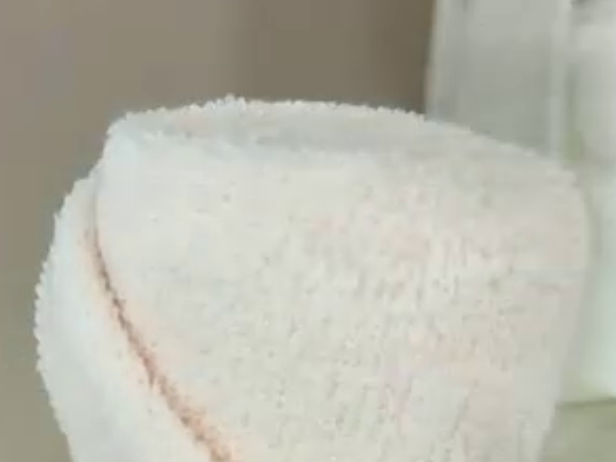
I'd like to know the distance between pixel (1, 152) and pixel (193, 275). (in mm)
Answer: 278 mm.
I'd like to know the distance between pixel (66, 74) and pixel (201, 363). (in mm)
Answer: 270 mm.
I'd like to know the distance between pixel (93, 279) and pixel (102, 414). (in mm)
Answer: 16 mm.
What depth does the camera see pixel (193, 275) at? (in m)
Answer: 0.085 m.
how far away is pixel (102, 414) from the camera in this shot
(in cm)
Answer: 8.6 cm.
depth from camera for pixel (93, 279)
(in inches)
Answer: 3.5 in.
